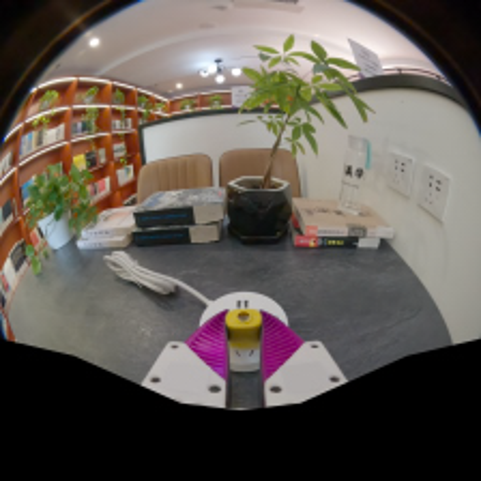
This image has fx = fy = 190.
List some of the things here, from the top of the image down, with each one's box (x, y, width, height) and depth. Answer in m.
1. white paper sign: [232, 86, 21, 21], 1.122 m
2. green potted plant: [208, 94, 15, 16], 3.572 m
3. green potted plant: [180, 99, 18, 13], 3.593 m
4. brown chair: [219, 148, 82, 50], 0.880 m
5. brown chair: [137, 155, 76, 49], 0.843 m
6. black plant pot: [228, 176, 64, 67], 0.343 m
7. thick book: [133, 187, 92, 41], 0.367 m
8. thick book: [292, 198, 103, 40], 0.374 m
9. thick book: [82, 206, 53, 32], 0.418 m
10. thick book: [133, 221, 90, 26], 0.390 m
11. thick book: [77, 234, 54, 15], 0.392 m

